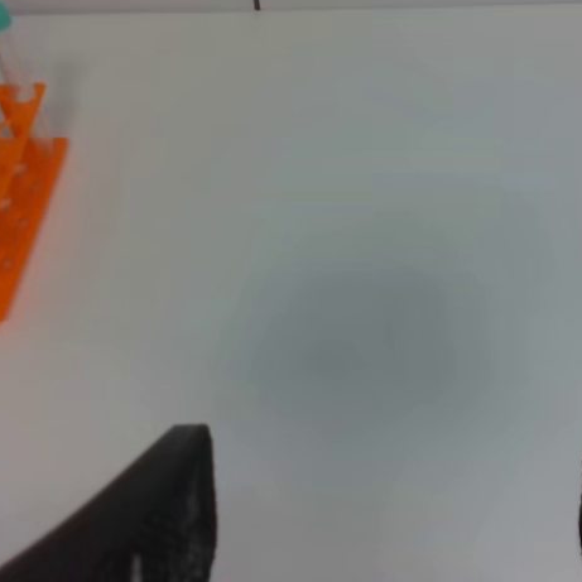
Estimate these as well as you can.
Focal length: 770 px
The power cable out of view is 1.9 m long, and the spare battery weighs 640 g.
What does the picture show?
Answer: A mostly bare pale grey surface with part of an orange rack at the left edge and a black gripper finger at the lower left.
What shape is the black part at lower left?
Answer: It is a slanted, finger-like shape with a blunt tip.
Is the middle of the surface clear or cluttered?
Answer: Clear
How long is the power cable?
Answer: The power cable is 1.9 m long.
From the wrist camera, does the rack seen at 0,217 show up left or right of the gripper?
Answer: Left.
